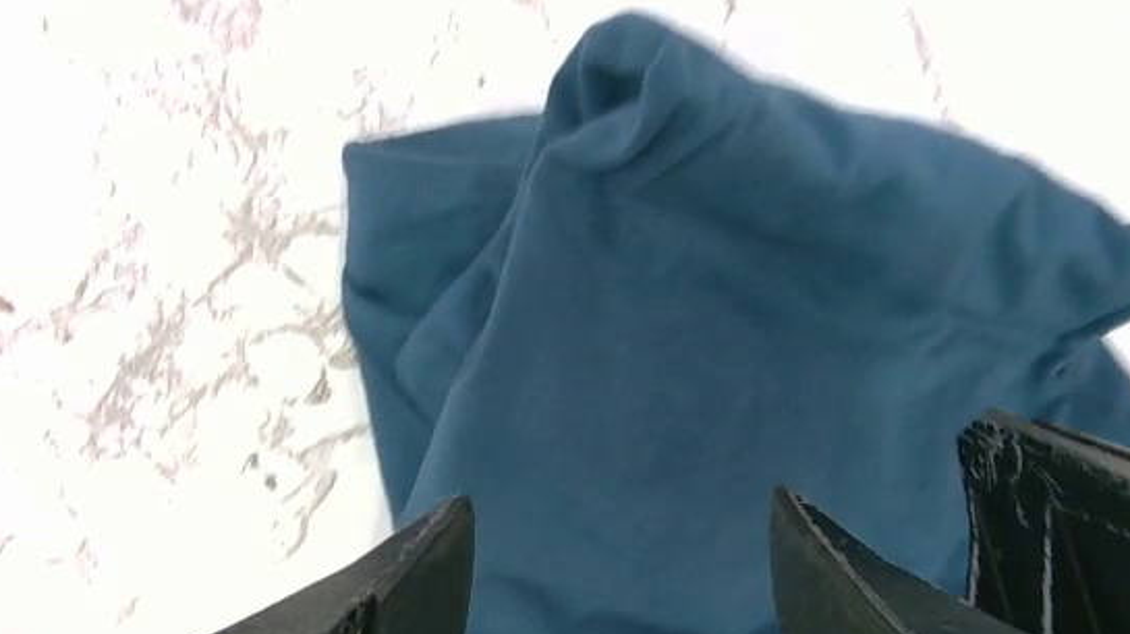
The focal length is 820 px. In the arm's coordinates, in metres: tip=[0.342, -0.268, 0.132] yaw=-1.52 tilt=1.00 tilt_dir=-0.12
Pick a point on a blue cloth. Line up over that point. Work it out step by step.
Blue cloth: pixel (679, 293)
Spot straight below the gripper: (549, 510)
Offset right in the image ~ 0.033 m
Offset up in the image ~ 0.059 m
Image right, in the arm's axes = (cos(yaw), sin(yaw)) = (cos(-1.52), sin(-1.52)) = (0.051, -0.999)
Image up, in the arm's axes = (-sin(yaw), cos(yaw)) = (0.999, 0.051)
Move = offset right * image right + offset up * image up = 0.033 * (0.051, -0.999) + 0.059 * (0.999, 0.051) = (0.061, -0.030) m
New position = tip + move = (0.342, -0.268) + (0.061, -0.030) = (0.403, -0.298) m
Length of the move = sqrt(0.061**2 + (-0.030)**2) = 0.068 m
Lined up already (within 0.02 m)? 0.068 >= 0.02, so no
